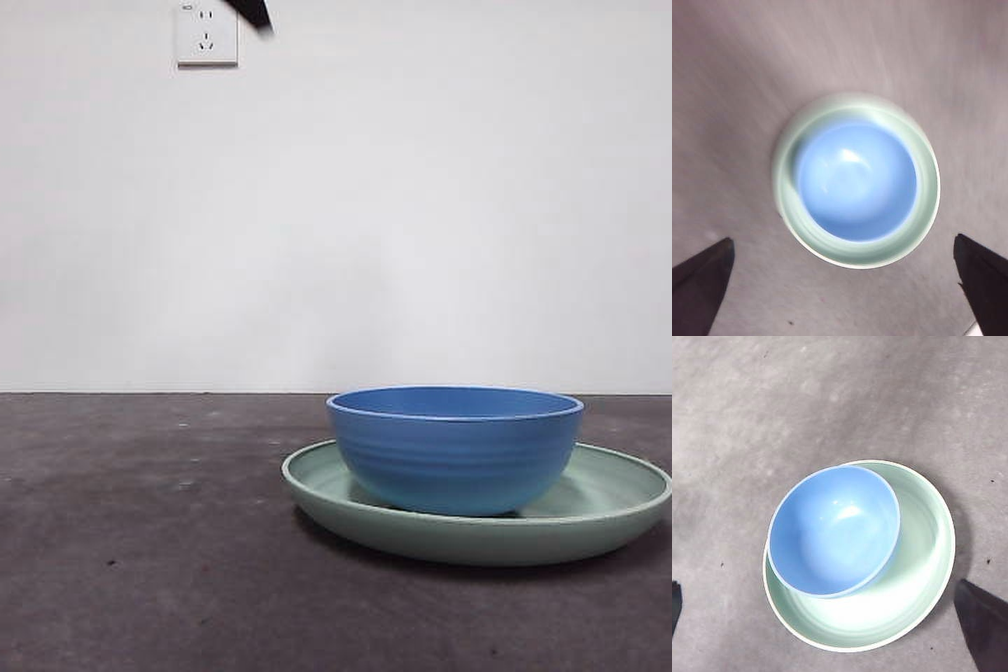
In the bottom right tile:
How far do the arm's fingertips sit from the bowl at (832, 530) in centimetres? Round it. Write numbers in words. twenty-nine centimetres
